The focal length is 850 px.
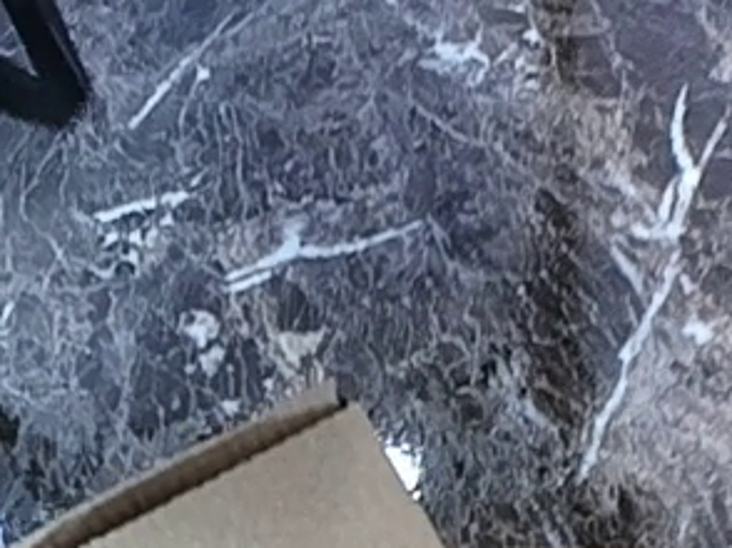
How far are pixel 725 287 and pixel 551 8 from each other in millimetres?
160

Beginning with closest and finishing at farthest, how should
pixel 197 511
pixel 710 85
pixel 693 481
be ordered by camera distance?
1. pixel 197 511
2. pixel 693 481
3. pixel 710 85

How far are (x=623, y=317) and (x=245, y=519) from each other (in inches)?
5.67

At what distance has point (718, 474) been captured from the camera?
221 mm

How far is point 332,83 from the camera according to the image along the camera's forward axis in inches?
13.94

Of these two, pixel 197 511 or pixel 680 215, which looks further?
pixel 680 215

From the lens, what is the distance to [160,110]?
0.364 meters

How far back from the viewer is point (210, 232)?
1.016ft

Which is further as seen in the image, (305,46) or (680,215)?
(305,46)

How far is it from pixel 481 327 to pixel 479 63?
13.2 centimetres

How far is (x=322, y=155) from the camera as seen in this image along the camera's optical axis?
0.325 meters

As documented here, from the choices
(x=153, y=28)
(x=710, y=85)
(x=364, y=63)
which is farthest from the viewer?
(x=153, y=28)

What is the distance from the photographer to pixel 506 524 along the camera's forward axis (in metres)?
0.222

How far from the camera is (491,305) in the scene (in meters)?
0.269

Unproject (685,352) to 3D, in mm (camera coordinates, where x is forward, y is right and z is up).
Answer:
(247, 97, -21)

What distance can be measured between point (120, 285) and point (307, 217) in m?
0.072

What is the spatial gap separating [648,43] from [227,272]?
0.198 metres

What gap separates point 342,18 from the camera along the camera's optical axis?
0.383 meters

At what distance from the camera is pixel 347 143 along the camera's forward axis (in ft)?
1.074

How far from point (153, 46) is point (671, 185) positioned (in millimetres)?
248

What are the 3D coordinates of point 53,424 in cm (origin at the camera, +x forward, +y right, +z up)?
(26.6, -10.3, -4.9)

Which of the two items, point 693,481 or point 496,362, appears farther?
point 496,362

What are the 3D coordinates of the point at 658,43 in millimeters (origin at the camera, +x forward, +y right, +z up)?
(338, 124, 96)
